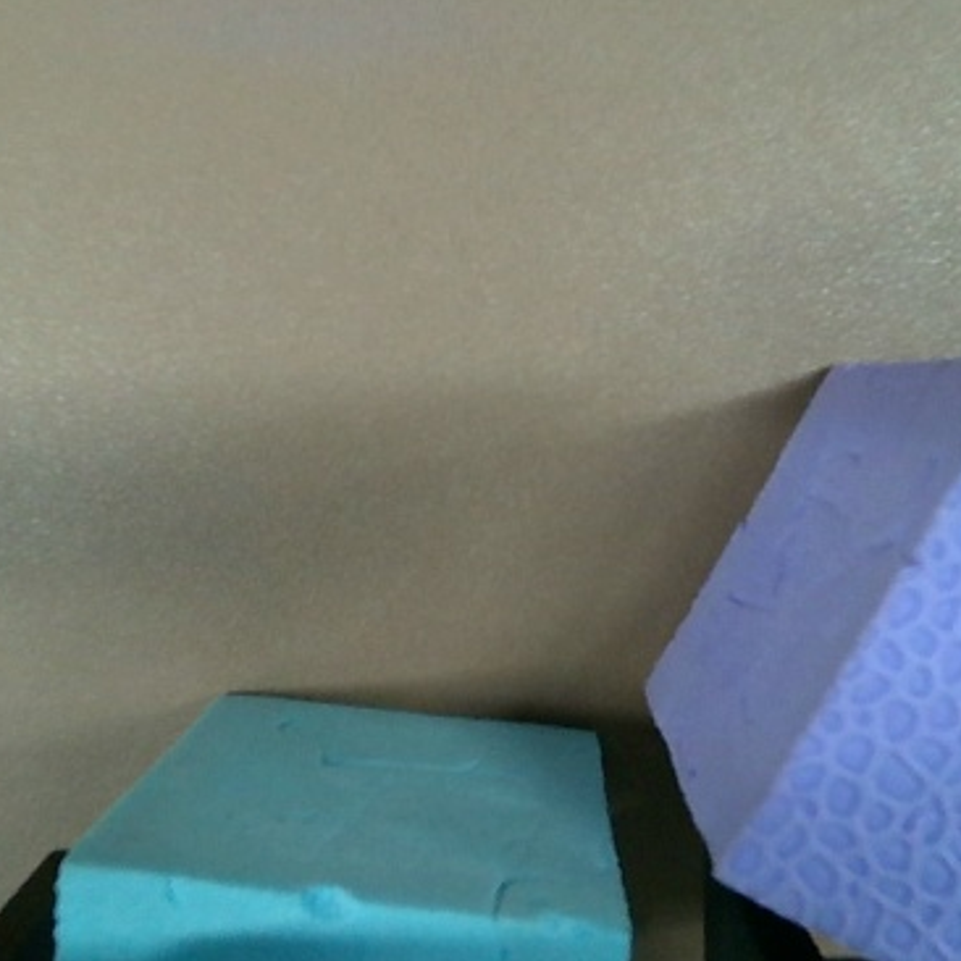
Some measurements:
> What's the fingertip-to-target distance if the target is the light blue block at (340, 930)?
roughly 6.3 cm
